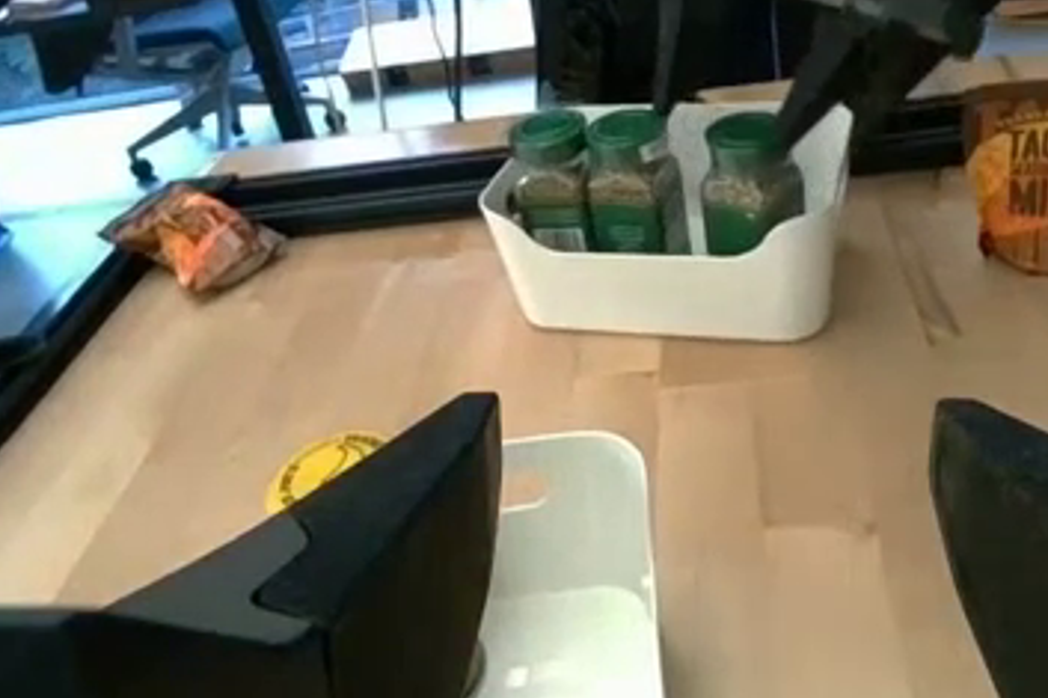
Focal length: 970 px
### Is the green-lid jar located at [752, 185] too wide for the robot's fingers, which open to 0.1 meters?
no

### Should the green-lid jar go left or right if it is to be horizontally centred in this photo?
left

